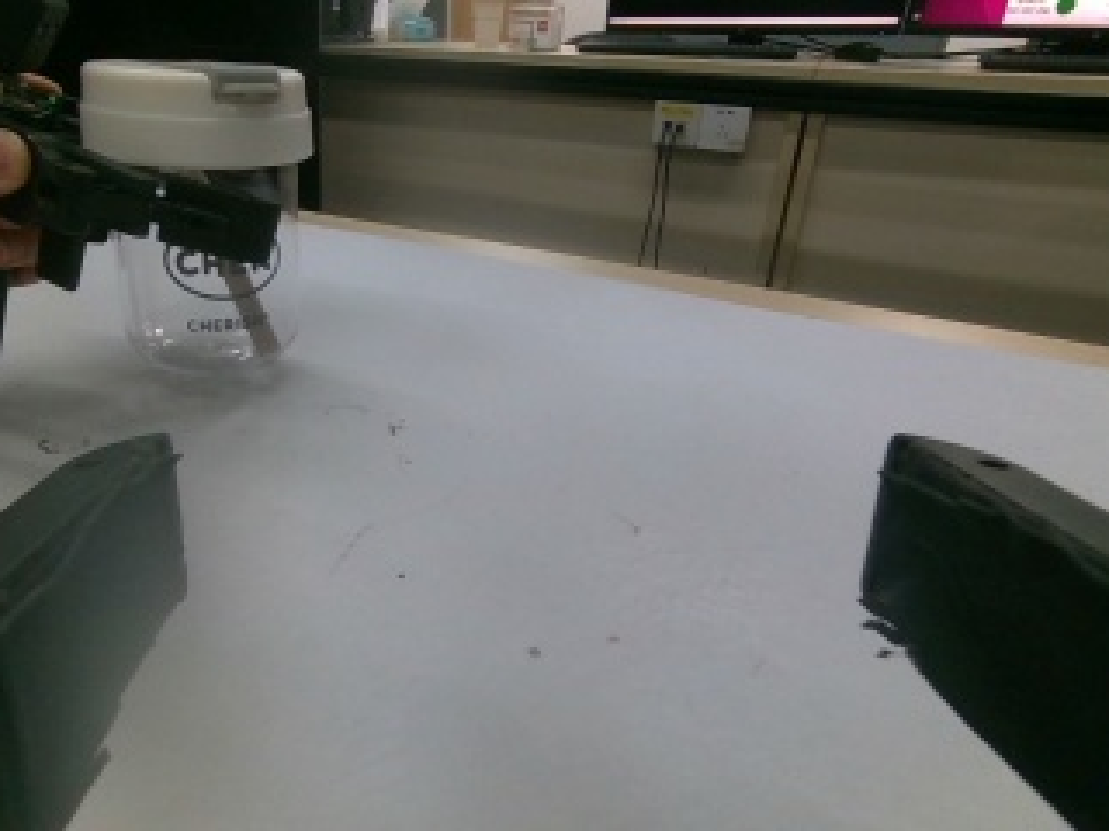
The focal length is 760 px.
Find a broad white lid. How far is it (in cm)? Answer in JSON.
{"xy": [175, 112], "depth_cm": 25.9}
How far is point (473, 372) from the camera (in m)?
0.345
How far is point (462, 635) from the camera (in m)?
0.201
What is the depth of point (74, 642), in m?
0.067
